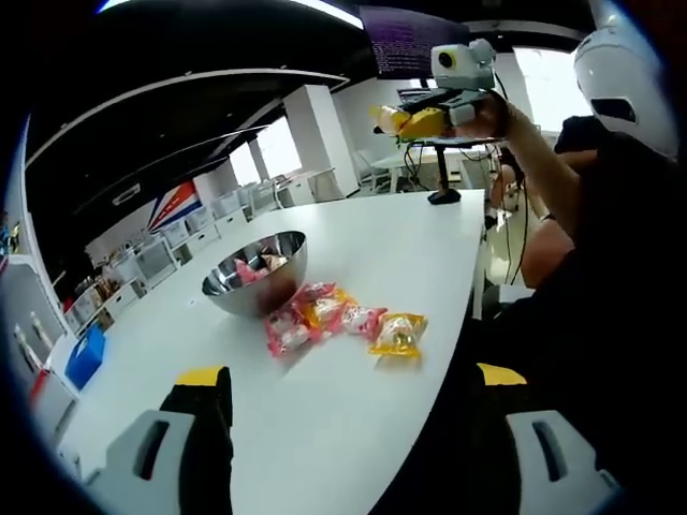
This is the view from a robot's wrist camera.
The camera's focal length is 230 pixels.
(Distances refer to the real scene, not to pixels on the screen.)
[INFO] line length pixel (x=384, y=174) to pixel (x=322, y=103): 2544 millimetres
[INFO] line length pixel (x=340, y=288) to pixel (x=245, y=219): 2489 millimetres
[INFO] line length pixel (x=417, y=367) to pixel (x=366, y=241): 334 millimetres
[INFO] pixel (x=322, y=103)/pixel (x=340, y=288) farther from lens: Pixel (x=322, y=103)
[INFO] depth at pixel (x=417, y=367): 202 millimetres
[INFO] pixel (x=303, y=227) depth estimate: 748 millimetres
[INFO] viewer distance to pixel (x=384, y=174): 2581 millimetres
